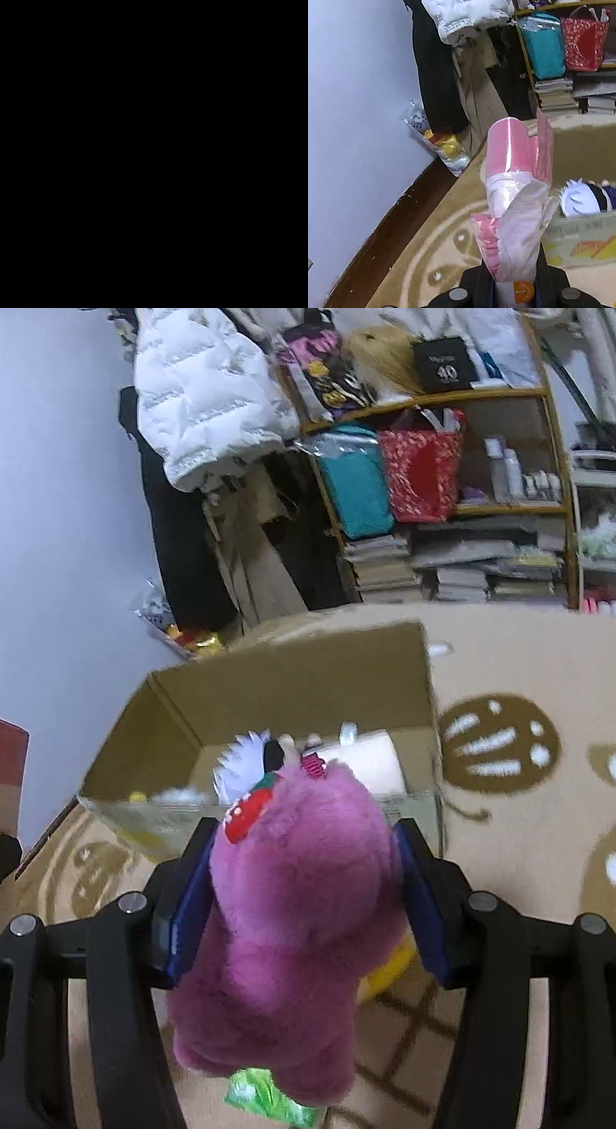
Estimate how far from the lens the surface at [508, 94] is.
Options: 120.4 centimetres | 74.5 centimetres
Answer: 120.4 centimetres
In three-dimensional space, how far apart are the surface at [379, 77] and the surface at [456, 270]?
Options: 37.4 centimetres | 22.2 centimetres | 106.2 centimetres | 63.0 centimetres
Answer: 106.2 centimetres
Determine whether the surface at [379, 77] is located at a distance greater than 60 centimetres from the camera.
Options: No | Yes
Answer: Yes
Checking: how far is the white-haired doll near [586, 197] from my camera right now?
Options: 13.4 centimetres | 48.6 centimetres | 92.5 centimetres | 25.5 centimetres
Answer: 25.5 centimetres
